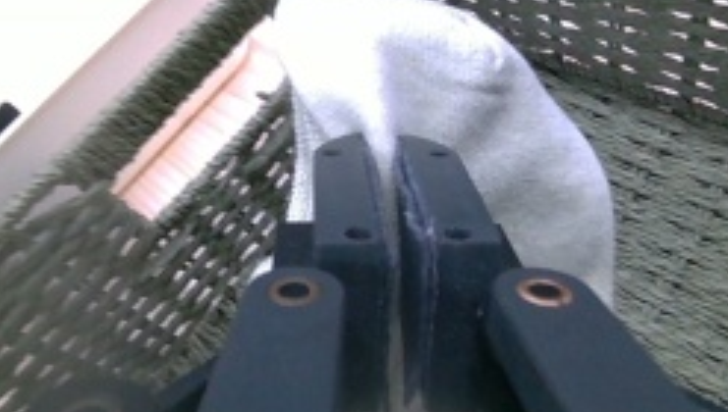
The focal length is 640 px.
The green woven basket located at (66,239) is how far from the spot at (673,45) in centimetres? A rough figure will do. I'd say 22 cm.
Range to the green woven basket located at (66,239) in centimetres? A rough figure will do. Roughly 19 cm from the viewpoint.
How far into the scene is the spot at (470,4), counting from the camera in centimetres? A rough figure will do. Around 29 cm.
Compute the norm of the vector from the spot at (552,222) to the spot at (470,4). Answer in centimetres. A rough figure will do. I get 18 cm.
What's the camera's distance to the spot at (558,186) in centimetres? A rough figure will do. It's roughly 13 cm from the lens.
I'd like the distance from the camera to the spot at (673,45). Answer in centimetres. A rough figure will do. I'd estimate 24 cm.
